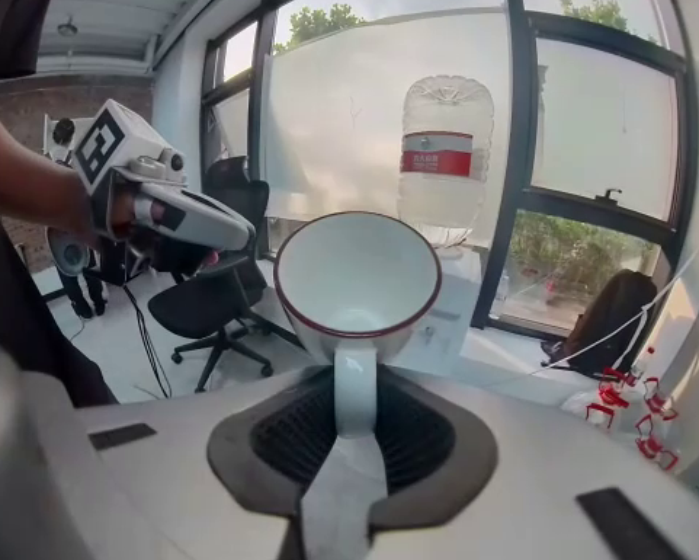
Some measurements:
Query: What's the z-distance of the cup at (358,275) from the camera? If something is missing from the image, reply 'n/a'.
Result: Looks like 11.4 centimetres.
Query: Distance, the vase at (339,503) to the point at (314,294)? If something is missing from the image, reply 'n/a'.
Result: n/a
